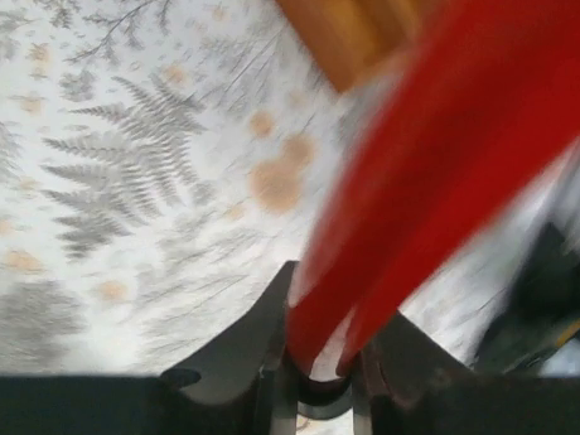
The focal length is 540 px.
Prompt: How far away does the point at (256, 124) sit from the point where this was shot? Answer in a sentence.
Response: The depth of the point at (256, 124) is 463 millimetres.

Prompt: Give me the range from the camera to the point at (279, 251). Answer in a sentence.
Response: Looking through the camera, the point at (279, 251) is about 439 millimetres away.

Prompt: camera to the point at (317, 433) distance pls
Answer in a sentence.
Response: The picture puts the point at (317, 433) at a depth of 414 millimetres.

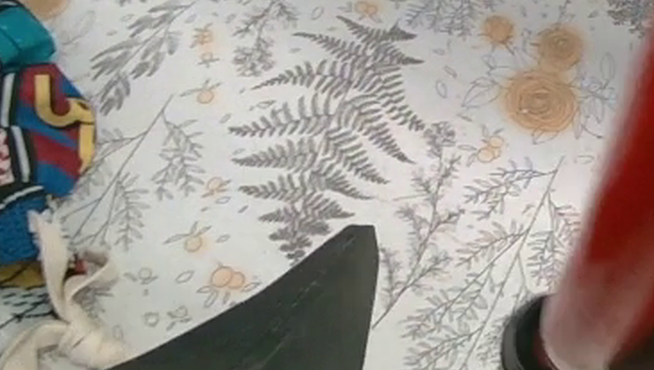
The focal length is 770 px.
Prompt: How far away does the point at (576, 220) sit from the point where this was shot? Answer in a sentence.
Response: The depth of the point at (576, 220) is 392 millimetres.

Prompt: Give me the range from the camera to the point at (145, 0). Answer in a sentence.
Response: Looking through the camera, the point at (145, 0) is about 489 millimetres away.

Prompt: camera to the point at (495, 59) distance pls
Answer in a sentence.
Response: The picture puts the point at (495, 59) at a depth of 442 millimetres.

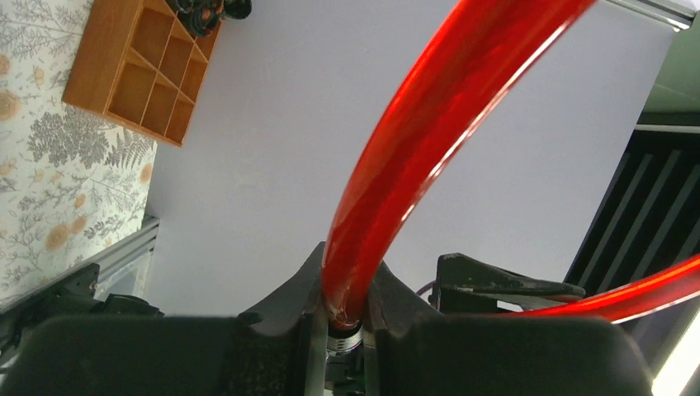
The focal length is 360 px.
Prompt: How far away does the point at (169, 285) sit from the point where this was shot? Answer in a sentence.
Response: The depth of the point at (169, 285) is 830 millimetres.

Prompt: Give me the range from the camera to the point at (236, 65). Answer in a sentence.
Response: Looking through the camera, the point at (236, 65) is about 718 millimetres away.

Prompt: camera to the point at (218, 299) distance pls
Answer in a sentence.
Response: The picture puts the point at (218, 299) at a depth of 841 millimetres.

